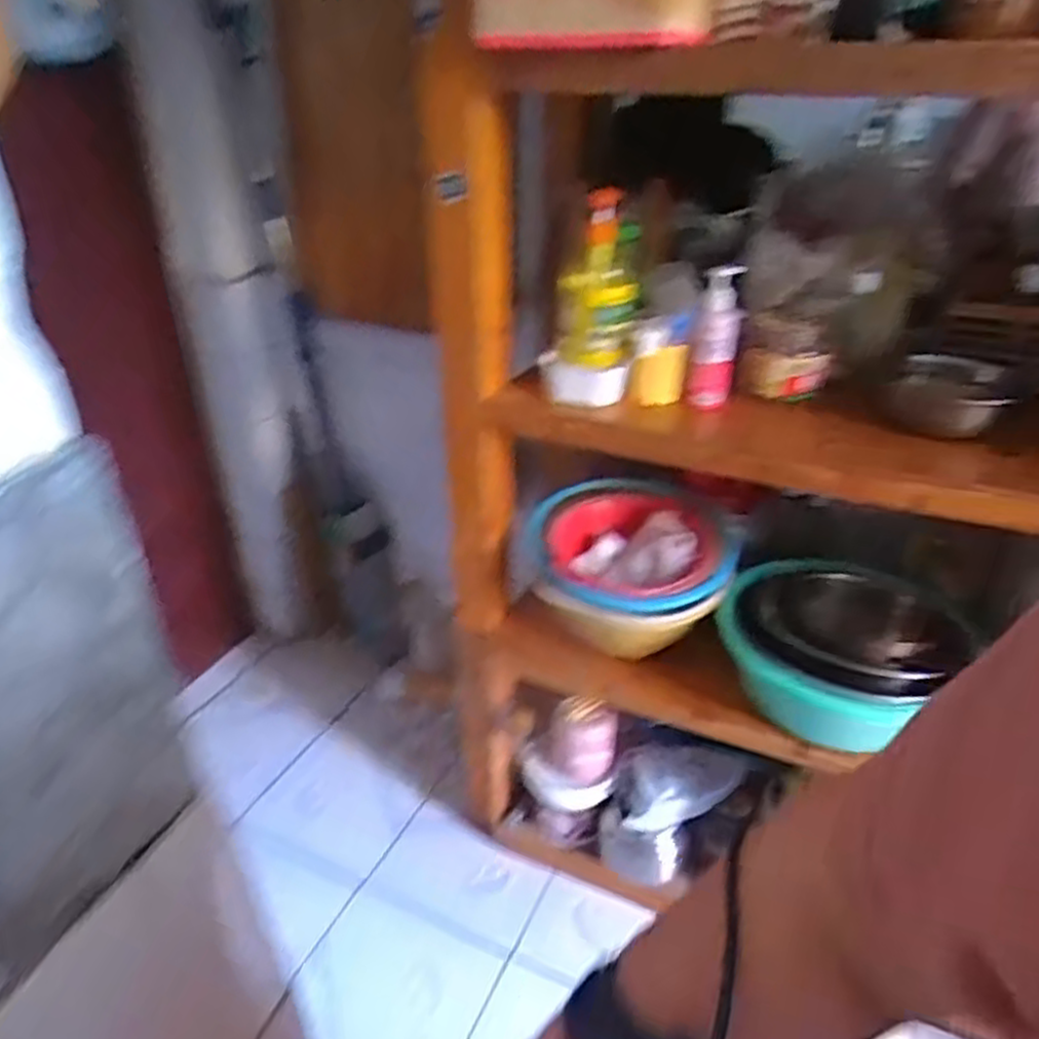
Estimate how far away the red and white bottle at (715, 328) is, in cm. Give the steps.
Endpoints: (727, 265), (704, 410)
Actual size ≈ 17.9 cm
Size in the image = √((727 - 704)² + (410 - 265)²) = 147 px
Focal length ≈ 780 px
Distance from the camera = focal length × actual size / size in the image = 780 × 17.9 / 147 = 95.0 cm
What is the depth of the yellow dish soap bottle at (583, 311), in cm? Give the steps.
Endpoints: (608, 187), (579, 407)
Actual size ≈ 27.7 cm
Size in the image = √((608 - 579)² + (407 - 187)²) = 222 px
Distance from the camera = focal length × actual size / size in the image = 780 × 27.7 / 222 = 97.3 cm
